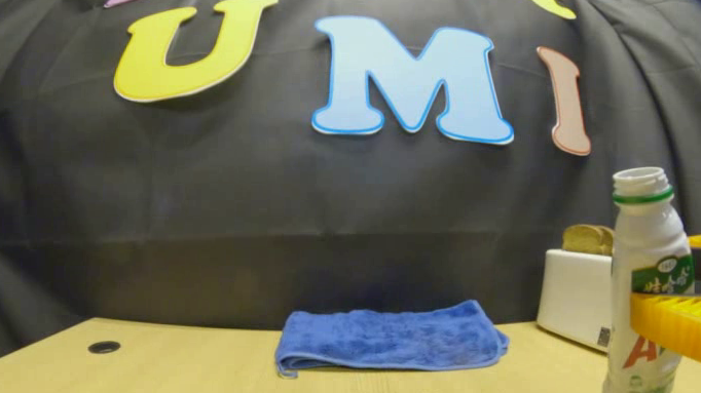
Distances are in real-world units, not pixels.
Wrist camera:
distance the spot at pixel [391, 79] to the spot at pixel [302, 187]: 302 mm
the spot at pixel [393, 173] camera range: 590 mm
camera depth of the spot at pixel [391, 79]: 613 mm
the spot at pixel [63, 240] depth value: 475 mm
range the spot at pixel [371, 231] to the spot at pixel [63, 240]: 636 mm
